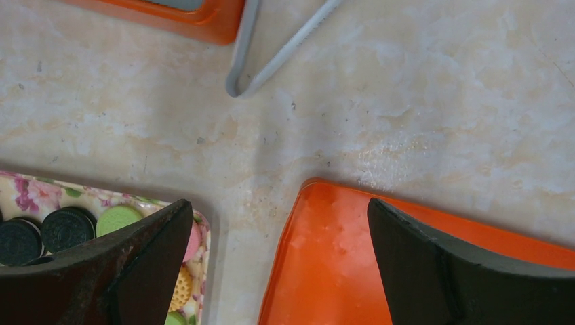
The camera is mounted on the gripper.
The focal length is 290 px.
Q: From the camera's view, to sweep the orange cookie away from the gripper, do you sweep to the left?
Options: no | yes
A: yes
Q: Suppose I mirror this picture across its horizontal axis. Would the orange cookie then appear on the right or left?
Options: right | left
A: left
